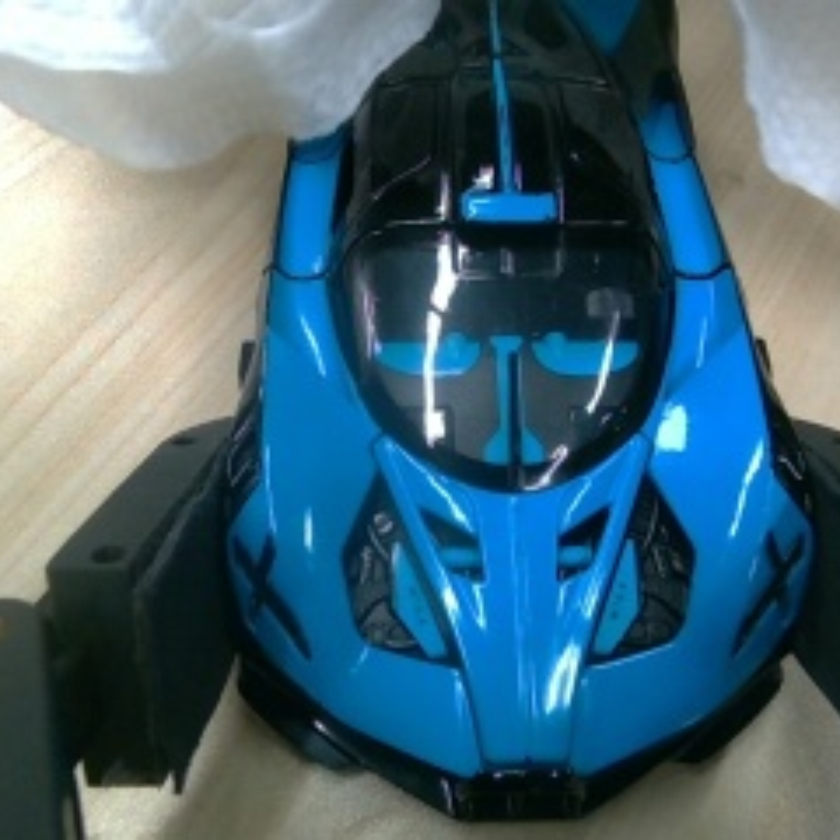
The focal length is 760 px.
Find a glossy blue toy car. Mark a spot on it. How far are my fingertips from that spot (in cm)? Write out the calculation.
Where the fingertips would meet: at (495, 470), depth ≈ 11.4 cm
Glossy blue toy car: at (519, 530), depth ≈ 8.5 cm
Ahead = object depth − fingertip depth = 8.5 − 11.4 = -2.9 cm
Right of the fingertips ≈ 0.0 cm
Down from the fingertips ≈ 0.5 cm
Straight-line distance = √(ahead² + right² + down²) = √((-2.9)² + 0.0² + 0.5²) = 2.9 cm
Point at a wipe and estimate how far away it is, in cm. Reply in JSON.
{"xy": [155, 78], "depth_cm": 10.8}
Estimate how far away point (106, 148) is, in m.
0.12
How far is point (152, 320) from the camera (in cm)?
12.7
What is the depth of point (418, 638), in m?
0.08
